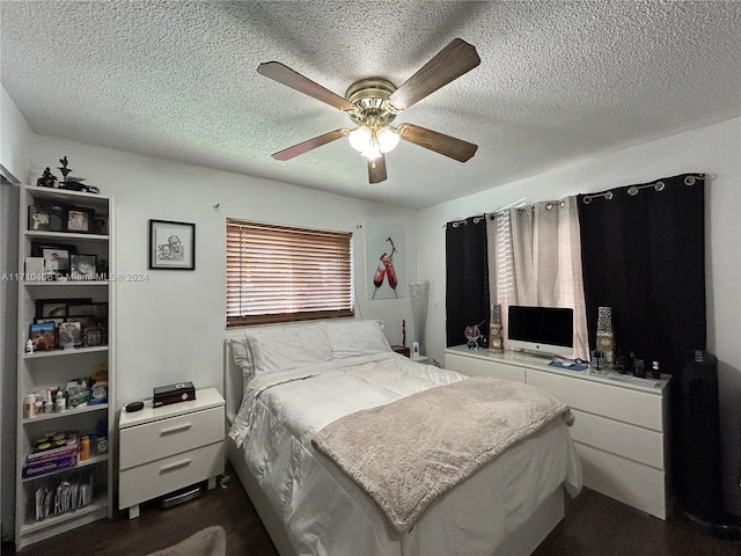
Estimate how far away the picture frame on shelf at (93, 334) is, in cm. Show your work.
Edges: (83, 337), (105, 337)
Physical size ≈ 14.6 cm
Apparent size = 105 − 83 = 22 px
Focal length ≈ 310 px
Depth = focal length × physical size ÷ apparent size = 310 × 14.6 ÷ 22 = 205.7 cm
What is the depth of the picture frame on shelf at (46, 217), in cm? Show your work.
Edges: (27, 216), (65, 216)
Physical size ≈ 22.8 cm
Apparent size = 65 − 27 = 38 px
Depth = focal length × physical size ÷ apparent size = 310 × 22.8 ÷ 38 = 186.0 cm
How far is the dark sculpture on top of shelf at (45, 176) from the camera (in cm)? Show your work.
Edges: (47, 166), (47, 187)
Physical size ≈ 12.9 cm
Apparent size = 187 − 166 = 21 px
Depth = focal length × physical size ÷ apparent size = 310 × 12.9 ÷ 21 = 190.4 cm
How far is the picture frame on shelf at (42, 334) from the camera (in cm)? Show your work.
Edges: (42, 321), (42, 351)
Physical size ≈ 17.5 cm
Apparent size = 351 − 321 = 30 px
Depth = focal length × physical size ÷ apparent size = 310 × 17.5 ÷ 30 = 180.8 cm
